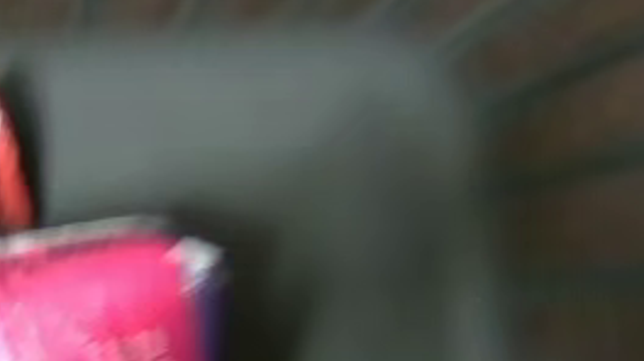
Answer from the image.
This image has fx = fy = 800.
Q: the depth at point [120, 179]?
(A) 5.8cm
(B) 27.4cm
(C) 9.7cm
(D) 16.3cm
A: (B) 27.4cm
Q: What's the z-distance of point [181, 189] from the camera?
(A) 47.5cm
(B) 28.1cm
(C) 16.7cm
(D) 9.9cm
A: (B) 28.1cm
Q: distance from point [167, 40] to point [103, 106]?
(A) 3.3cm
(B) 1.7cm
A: (A) 3.3cm
